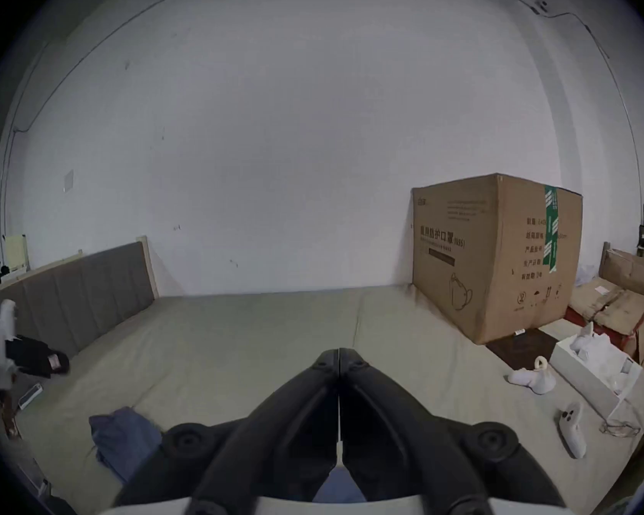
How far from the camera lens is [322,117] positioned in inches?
36.58

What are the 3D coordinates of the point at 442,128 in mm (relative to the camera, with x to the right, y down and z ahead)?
(627, -695, 910)

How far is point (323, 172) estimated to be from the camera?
988mm

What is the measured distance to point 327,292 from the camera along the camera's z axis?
3.449 feet

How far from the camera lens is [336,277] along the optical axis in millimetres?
1090

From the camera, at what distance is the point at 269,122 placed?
36.80 inches

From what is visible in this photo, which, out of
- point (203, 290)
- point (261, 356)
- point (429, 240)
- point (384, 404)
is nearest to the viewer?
point (384, 404)

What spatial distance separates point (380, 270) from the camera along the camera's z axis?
108.1 centimetres

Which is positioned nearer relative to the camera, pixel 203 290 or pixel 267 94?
pixel 267 94

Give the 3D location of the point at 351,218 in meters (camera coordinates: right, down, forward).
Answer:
(0.138, -0.190, 1.031)

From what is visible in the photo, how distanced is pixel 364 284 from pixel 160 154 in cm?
138.3

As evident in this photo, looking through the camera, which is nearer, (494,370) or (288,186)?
(494,370)

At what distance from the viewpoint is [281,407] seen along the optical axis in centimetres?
6.2

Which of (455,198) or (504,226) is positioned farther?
(455,198)

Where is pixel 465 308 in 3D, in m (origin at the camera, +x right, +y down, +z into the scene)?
(0.464, 0.166, 0.594)

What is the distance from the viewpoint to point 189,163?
0.973 meters

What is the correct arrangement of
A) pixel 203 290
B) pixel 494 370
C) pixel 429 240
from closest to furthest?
pixel 494 370 < pixel 429 240 < pixel 203 290

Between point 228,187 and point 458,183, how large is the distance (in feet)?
3.305

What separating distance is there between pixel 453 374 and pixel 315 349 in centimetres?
38.4

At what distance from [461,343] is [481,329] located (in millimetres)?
74

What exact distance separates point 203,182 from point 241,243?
0.389 metres

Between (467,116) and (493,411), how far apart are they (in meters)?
1.354

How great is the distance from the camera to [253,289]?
1111 millimetres
